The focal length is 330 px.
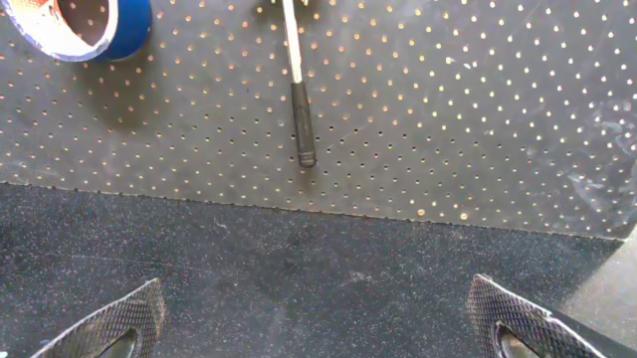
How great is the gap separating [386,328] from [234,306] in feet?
0.41

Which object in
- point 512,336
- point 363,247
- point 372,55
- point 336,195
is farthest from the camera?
point 336,195

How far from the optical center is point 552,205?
1.215ft

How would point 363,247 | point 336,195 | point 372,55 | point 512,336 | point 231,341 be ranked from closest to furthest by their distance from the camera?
1. point 512,336
2. point 231,341
3. point 372,55
4. point 363,247
5. point 336,195

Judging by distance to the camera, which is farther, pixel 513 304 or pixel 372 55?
pixel 372 55

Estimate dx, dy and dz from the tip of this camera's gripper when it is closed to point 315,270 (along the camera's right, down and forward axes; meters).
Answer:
(-0.002, 0.053, 0.204)

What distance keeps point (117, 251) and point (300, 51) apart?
0.25 meters

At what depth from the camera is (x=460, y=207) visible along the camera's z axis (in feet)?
1.22

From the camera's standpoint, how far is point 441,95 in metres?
0.32

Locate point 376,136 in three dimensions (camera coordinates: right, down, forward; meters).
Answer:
(0.062, -0.047, 0.336)

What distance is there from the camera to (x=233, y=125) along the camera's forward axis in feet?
1.10

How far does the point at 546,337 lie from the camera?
6.8cm

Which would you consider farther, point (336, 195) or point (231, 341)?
point (336, 195)

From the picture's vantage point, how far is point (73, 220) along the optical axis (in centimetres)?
33.2

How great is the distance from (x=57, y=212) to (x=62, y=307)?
137 millimetres

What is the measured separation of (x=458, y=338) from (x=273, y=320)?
14.7cm

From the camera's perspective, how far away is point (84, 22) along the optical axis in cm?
29.3

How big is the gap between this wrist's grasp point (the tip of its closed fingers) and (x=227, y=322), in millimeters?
184

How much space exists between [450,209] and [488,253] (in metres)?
0.06

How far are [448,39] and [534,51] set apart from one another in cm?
8.1

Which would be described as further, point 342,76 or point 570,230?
point 570,230

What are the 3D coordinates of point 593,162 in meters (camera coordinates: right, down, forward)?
(0.296, -0.021, 0.346)

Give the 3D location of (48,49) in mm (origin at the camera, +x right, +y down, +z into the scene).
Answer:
(-212, -105, 255)

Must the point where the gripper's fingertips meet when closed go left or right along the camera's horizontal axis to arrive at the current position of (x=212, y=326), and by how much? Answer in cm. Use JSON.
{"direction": "left", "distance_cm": 8.0}

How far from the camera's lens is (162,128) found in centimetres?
33.8

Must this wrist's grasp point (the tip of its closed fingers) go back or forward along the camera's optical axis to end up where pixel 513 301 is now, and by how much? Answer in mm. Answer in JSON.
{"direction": "back", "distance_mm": 20}

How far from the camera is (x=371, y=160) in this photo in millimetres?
349
